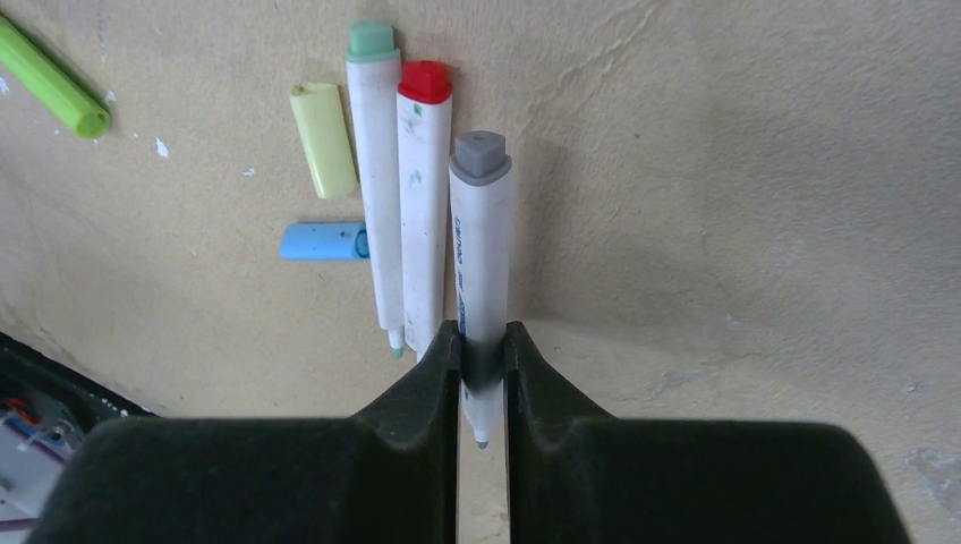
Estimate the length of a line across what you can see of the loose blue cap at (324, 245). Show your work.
Real size ≈ 1.2 cm
Edge pixels: (324, 221), (324, 260)
Apparent size = 260 - 221 = 39 px
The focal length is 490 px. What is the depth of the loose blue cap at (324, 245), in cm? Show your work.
Depth = focal length × real size / apparent size = 490 × 1.2 / 39 = 15.1 cm
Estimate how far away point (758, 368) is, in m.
0.136
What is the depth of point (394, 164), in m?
0.127
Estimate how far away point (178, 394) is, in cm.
29.4
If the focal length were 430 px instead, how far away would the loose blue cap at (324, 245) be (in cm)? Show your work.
Depth = focal length × real size / apparent size = 430 × 1.2 / 39 = 13.2 cm
